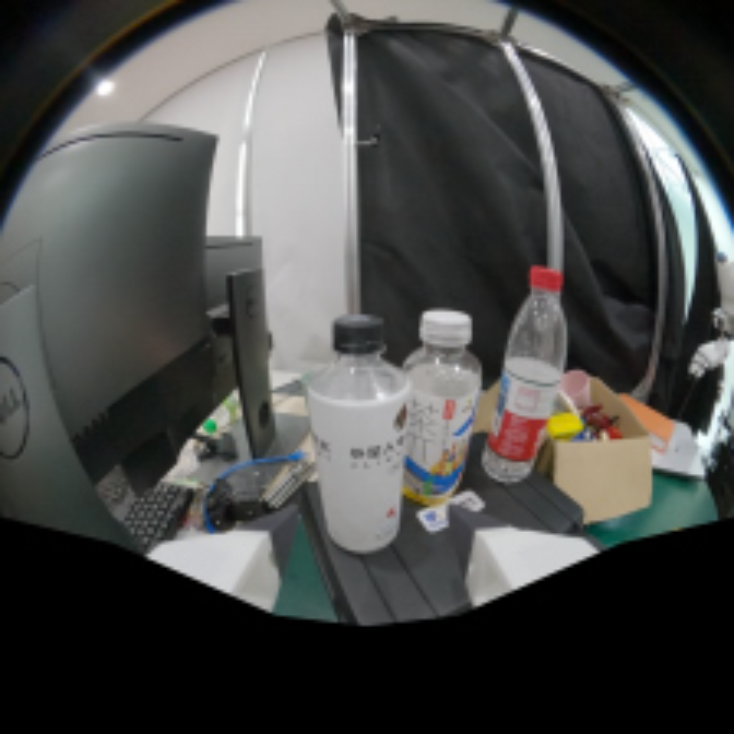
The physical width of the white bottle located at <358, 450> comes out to 5 centimeters.
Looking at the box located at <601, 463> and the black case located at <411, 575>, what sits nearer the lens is the black case.
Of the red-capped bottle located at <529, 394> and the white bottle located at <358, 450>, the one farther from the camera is the red-capped bottle.
